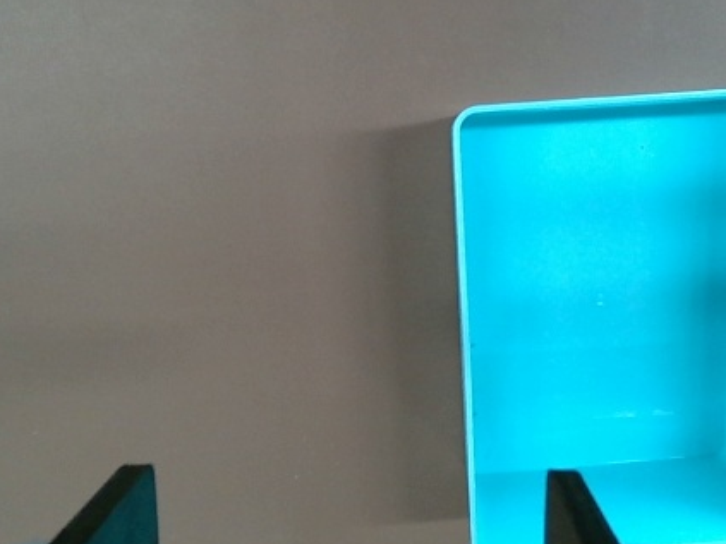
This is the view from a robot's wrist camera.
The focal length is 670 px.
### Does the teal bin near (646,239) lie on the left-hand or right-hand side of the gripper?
Right

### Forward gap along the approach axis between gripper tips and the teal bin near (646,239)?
Approximately 36 cm

